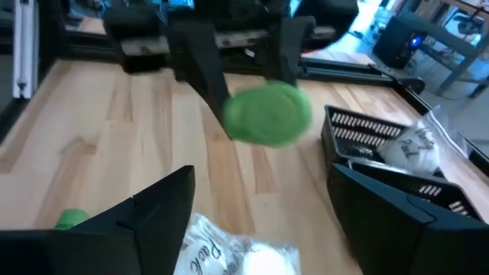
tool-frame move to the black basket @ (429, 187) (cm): right: 23 / down: 12 / forward: 18
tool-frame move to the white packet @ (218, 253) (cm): left: 3 / down: 12 / forward: 7
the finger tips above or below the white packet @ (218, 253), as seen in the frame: above
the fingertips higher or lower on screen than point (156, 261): higher
